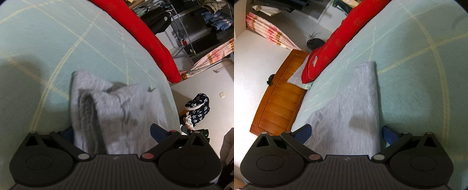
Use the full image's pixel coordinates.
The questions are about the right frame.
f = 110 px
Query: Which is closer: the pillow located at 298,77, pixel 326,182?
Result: Pixel 326,182
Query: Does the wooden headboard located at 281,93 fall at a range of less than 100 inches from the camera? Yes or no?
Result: Yes
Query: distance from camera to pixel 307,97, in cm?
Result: Around 108.1 centimetres
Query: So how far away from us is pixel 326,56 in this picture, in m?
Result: Around 0.832 metres
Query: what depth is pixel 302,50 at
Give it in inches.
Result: Around 69.1 inches
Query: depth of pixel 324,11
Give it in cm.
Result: Around 196.0 centimetres
